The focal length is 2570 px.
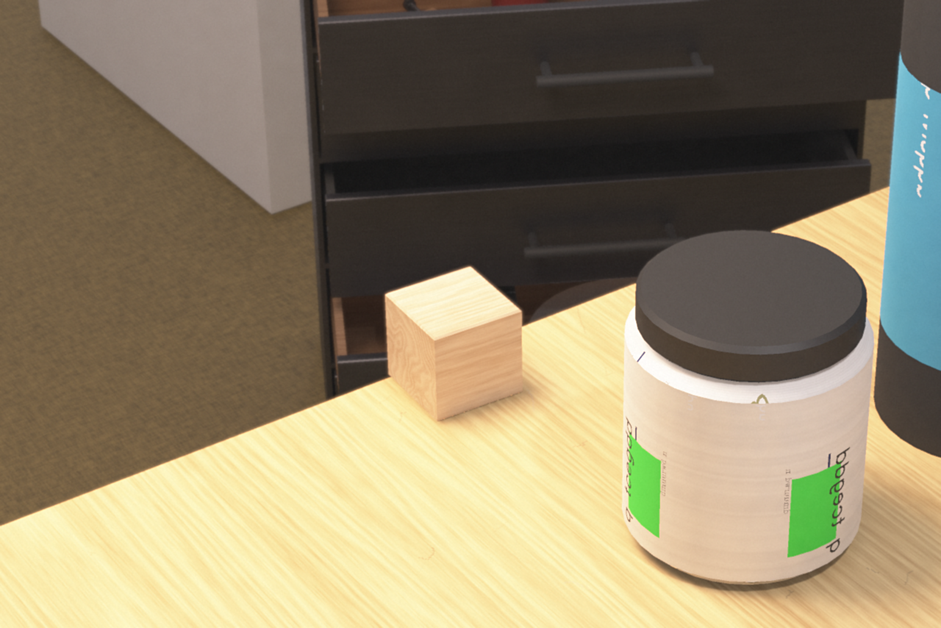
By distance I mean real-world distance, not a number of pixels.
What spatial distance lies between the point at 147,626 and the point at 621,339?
25.7 centimetres

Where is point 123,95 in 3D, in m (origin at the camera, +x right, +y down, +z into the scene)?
(-0.440, -0.276, 3.257)

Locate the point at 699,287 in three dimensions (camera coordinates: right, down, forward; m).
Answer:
(0.082, -0.010, 0.915)

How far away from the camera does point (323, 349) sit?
8.539ft

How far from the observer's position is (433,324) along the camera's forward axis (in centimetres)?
101.6

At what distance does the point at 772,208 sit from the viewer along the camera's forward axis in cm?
238.9

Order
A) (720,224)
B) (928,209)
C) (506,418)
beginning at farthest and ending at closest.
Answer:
(720,224), (506,418), (928,209)

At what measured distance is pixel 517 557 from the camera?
0.955 metres

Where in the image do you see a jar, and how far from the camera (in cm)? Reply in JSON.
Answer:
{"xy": [746, 406], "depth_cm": 88.9}

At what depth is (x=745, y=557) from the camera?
3.032ft

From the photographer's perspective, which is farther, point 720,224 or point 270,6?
point 270,6

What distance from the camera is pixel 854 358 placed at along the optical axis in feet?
2.969

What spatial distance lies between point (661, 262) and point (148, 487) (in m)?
0.222

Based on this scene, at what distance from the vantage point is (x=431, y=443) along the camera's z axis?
3.339ft

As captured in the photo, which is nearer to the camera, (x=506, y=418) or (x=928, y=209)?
(x=928, y=209)

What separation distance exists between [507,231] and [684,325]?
148.3cm

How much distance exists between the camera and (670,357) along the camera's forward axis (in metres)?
0.898

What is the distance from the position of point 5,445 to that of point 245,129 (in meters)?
0.546
